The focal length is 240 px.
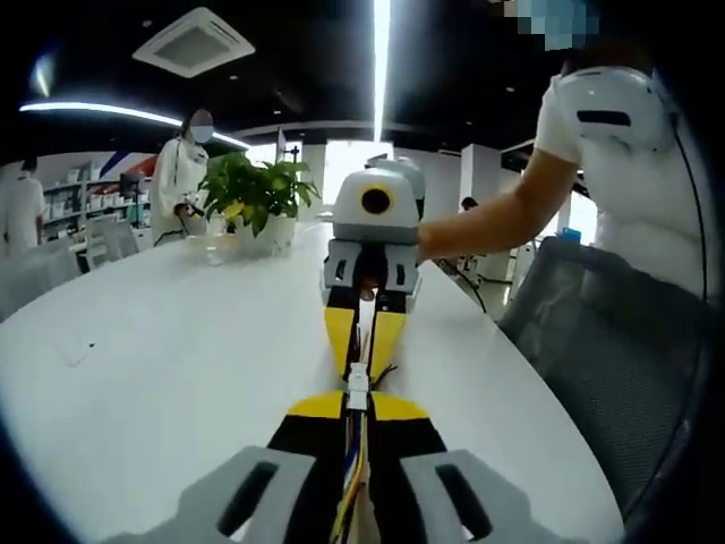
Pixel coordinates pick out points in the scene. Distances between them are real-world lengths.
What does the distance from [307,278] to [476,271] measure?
13.457 ft

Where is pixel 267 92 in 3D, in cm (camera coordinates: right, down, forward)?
(-159.9, -333.6, 295.8)

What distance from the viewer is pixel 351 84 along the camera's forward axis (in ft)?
9.592

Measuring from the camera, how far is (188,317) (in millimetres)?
292

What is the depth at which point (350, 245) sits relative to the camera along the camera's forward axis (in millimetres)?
220

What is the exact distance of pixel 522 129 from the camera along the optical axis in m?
3.102

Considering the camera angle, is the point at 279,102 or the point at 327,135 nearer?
the point at 279,102

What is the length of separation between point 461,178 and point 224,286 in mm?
5923

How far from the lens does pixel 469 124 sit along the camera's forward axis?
12.018 feet

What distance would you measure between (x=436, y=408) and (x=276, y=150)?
2.208 m

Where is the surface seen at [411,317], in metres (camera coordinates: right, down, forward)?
(0.080, 0.053, 0.357)

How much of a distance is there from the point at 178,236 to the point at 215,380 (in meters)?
1.329

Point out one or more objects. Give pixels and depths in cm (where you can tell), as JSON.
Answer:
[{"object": "coloured wires", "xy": [356, 453]}, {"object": "potted plant", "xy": [263, 195], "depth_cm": 59.7}, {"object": "grey mesh chair", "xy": [612, 340]}, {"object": "white connector", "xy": [358, 387], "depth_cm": 12.2}, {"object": "white table", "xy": [147, 340]}, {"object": "dark cable", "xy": [356, 340]}]

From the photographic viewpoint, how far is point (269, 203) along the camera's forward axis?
620mm

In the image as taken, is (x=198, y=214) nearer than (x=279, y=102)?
Yes

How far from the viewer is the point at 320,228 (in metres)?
1.450

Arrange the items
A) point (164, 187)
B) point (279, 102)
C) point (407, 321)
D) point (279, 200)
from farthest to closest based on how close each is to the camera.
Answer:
point (279, 102) > point (164, 187) > point (279, 200) > point (407, 321)

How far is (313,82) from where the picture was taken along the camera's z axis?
2831mm
